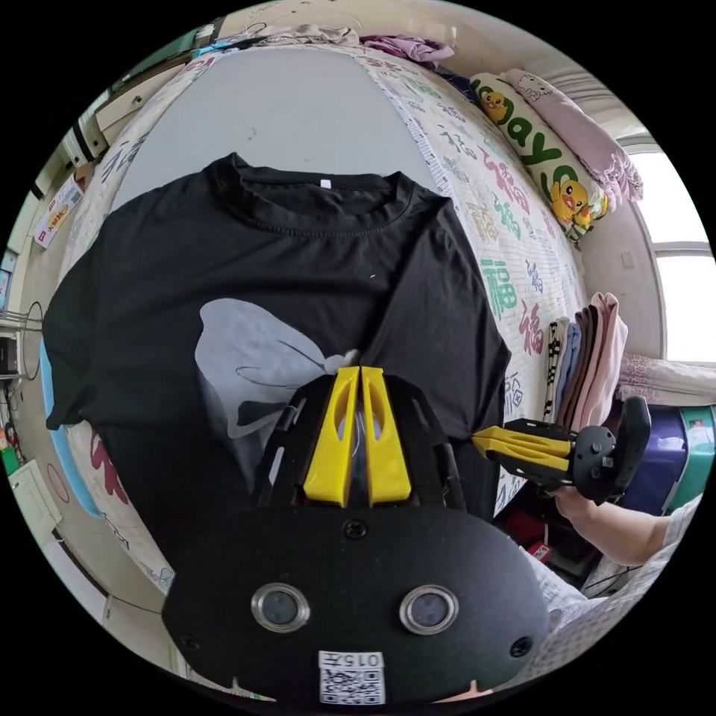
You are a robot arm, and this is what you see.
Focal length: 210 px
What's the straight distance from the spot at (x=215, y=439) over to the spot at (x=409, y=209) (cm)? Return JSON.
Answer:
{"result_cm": 31.6}
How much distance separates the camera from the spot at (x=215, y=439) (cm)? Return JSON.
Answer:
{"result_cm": 14.6}
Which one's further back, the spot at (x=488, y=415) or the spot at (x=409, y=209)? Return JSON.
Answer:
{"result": "spot at (x=488, y=415)"}
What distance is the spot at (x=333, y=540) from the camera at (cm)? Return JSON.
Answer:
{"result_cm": 4.2}
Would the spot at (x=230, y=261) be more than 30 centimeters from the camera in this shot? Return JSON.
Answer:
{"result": false}
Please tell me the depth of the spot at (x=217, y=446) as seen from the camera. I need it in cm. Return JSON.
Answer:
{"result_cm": 14.6}
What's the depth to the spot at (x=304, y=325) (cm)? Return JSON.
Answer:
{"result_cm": 17.4}
